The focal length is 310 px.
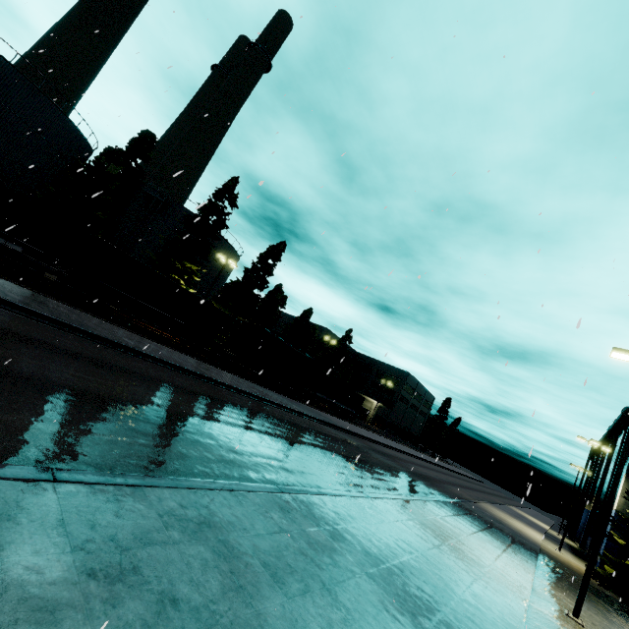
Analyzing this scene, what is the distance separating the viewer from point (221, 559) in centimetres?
444

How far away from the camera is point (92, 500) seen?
4.25 meters

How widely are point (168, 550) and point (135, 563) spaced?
52 cm

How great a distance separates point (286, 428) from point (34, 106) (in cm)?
3493

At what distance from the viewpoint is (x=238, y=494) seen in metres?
6.55

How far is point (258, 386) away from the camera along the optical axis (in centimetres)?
2856

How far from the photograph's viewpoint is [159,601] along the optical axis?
10.9 feet

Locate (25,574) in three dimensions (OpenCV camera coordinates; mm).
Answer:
(-2678, 2405, 2910)

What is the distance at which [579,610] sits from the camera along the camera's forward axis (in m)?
10.8

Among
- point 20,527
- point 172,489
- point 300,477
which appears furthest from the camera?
point 300,477

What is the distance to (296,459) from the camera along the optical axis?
1259 centimetres

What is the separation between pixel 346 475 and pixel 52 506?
12612 millimetres

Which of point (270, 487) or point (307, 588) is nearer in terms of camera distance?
point (307, 588)

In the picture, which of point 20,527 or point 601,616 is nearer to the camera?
point 20,527

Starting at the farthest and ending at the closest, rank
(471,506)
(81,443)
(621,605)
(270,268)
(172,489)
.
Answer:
(270,268), (471,506), (621,605), (81,443), (172,489)

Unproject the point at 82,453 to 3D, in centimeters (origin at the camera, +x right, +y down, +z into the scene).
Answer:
(-416, 249, 563)

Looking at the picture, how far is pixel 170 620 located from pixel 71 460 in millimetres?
3423

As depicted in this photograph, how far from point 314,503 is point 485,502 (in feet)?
111

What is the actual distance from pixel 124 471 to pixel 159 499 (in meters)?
1.27

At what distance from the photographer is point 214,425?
11391 mm

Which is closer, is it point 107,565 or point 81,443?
point 107,565

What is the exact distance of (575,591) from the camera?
49.9 ft

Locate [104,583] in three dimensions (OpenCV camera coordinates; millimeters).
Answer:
(-2150, 2754, 3223)
